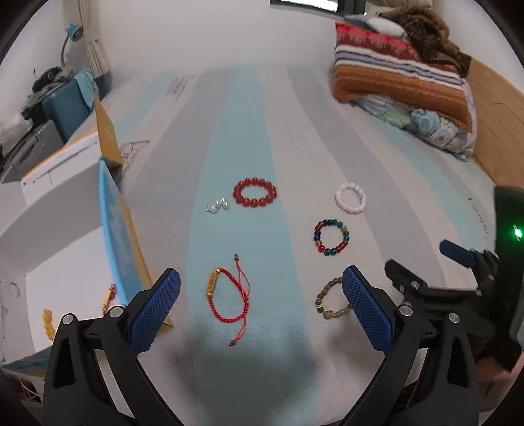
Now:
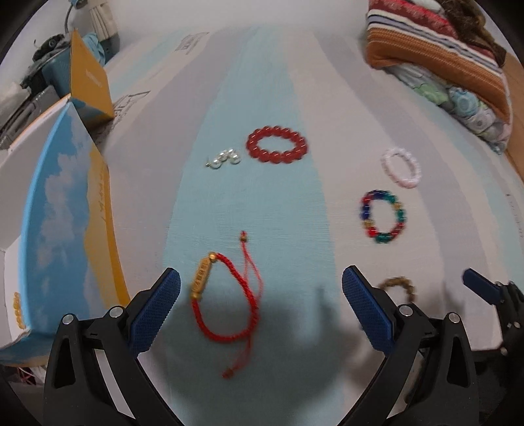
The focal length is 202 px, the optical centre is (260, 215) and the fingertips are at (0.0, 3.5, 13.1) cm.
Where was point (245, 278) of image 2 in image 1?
[239, 282]
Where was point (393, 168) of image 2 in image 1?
[342, 201]
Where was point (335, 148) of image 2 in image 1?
[298, 191]
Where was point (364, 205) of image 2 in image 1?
[317, 231]
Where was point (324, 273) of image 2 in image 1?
[289, 277]
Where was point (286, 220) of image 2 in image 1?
[263, 246]
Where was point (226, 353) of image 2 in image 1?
[230, 329]
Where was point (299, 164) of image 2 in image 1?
[271, 206]
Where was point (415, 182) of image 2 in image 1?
[360, 209]
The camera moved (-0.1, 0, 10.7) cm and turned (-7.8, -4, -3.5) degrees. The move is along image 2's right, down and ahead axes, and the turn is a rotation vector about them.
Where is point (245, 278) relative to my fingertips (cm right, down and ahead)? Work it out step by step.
Same point in image 1: (239, 282)
Lens distortion: too large to triangulate
Depth ≈ 15.9 cm
Right of the camera = (x − centre x) × depth / focal length = (245 − 260) × 15.9 / 202 = -1.2 cm
Down from the camera = (y − centre y) × depth / focal length = (278 − 215) × 15.9 / 202 = 5.0 cm
Offset = (right, down, depth) − fingertips = (-1.2, 5.0, 15.9) − (0.0, 3.5, 13.1) = (-1.2, 1.5, 2.8) cm
Between the fingers? no
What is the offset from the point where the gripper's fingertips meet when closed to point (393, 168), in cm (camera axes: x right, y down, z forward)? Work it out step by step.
Same point in image 1: (342, 201)
Lens distortion: too large to triangulate
Depth ≈ 22.2 cm
Right of the camera ≈ 17.8 cm
Down from the camera ≈ -6.3 cm
Offset = (right, down, depth) − fingertips = (17.8, -6.3, 22.2) − (0.0, 3.5, 13.1) = (17.8, -9.8, 9.1) cm
Between the fingers? no
